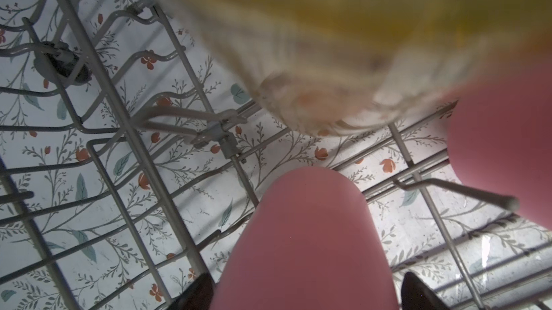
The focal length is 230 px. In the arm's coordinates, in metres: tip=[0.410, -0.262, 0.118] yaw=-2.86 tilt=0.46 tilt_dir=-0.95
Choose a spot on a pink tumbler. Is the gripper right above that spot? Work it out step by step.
Pink tumbler: at (539, 125)
Where the gripper would land: (323, 215)
Error right in the picture ≈ 0.087 m
Error up in the picture ≈ 0.061 m
Picture right, in the arm's axes = (cos(yaw), sin(yaw)) = (cos(-2.86), sin(-2.86)) = (-0.961, -0.278)
Picture up, in the arm's axes = (-sin(yaw), cos(yaw)) = (0.278, -0.961)
Move = error right × picture right + error up × picture up = 0.087 × (-0.961, -0.278) + 0.061 × (0.278, -0.961) = (-0.067, -0.083) m
New position = tip + move = (0.410, -0.262) + (-0.067, -0.083) = (0.343, -0.345) m
Length of the move = √((-0.067)² + (-0.083)²) = 0.107 m
Lined up (within 0.02 m)? 0.107 ≥ 0.02, so no
